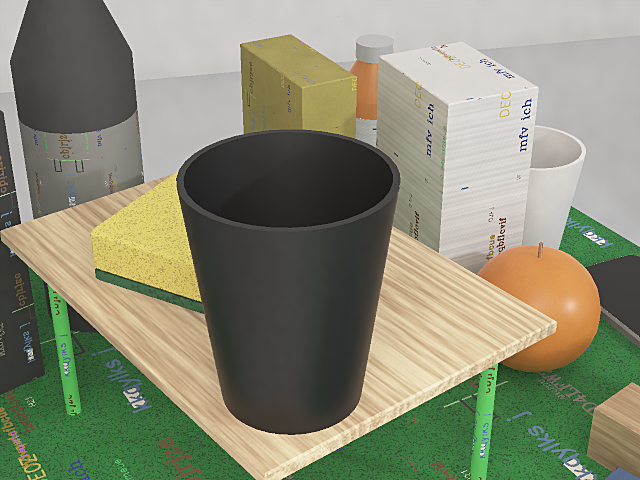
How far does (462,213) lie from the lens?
715 mm

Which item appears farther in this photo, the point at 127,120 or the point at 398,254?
the point at 127,120

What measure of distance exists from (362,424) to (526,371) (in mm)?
249

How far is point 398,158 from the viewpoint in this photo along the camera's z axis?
29.42 inches

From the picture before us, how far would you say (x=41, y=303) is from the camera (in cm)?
78.1

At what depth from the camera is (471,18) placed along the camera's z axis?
367.6cm

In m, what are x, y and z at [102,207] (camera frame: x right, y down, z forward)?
(-0.129, -0.019, 0.646)

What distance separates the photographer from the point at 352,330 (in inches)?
17.58

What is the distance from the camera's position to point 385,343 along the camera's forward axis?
52.8cm

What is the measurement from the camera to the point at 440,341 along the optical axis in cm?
52.9

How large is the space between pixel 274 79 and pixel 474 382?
23.7 cm

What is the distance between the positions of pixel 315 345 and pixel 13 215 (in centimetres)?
27.9

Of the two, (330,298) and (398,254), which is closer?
(330,298)

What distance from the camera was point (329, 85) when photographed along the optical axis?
694mm

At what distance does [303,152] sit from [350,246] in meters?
0.080

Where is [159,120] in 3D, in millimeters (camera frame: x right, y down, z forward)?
(-476, -354, 3230)

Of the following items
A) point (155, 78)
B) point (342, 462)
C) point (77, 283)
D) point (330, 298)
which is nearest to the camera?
point (330, 298)
